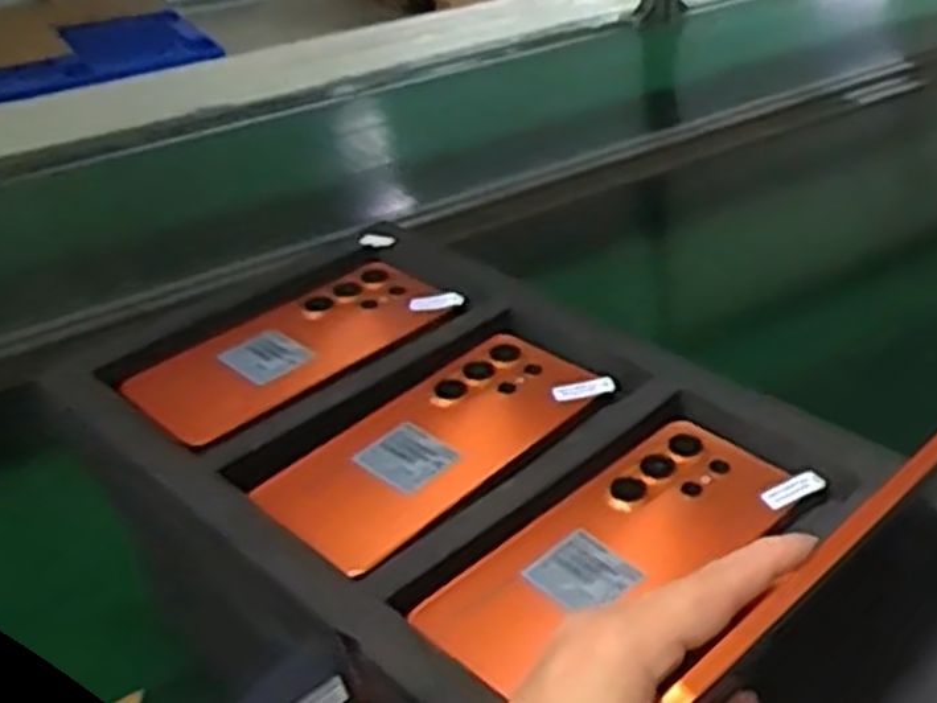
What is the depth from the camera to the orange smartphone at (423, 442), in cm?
49.5
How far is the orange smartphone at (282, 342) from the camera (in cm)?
56.0
